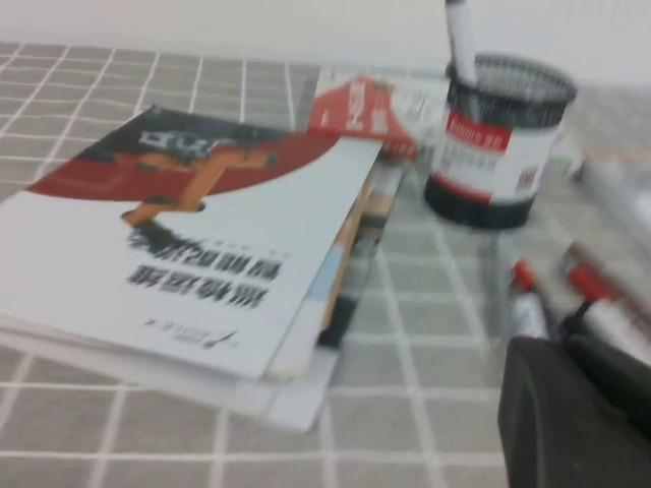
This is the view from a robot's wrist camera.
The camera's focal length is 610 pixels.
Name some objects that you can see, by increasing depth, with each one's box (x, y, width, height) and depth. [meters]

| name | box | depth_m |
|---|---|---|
| white and red book | [0, 107, 380, 272] | 0.378 |
| black mesh pen holder | [425, 54, 152, 175] | 0.407 |
| white marker | [446, 0, 34, 122] | 0.431 |
| red and white box | [307, 68, 142, 92] | 0.598 |

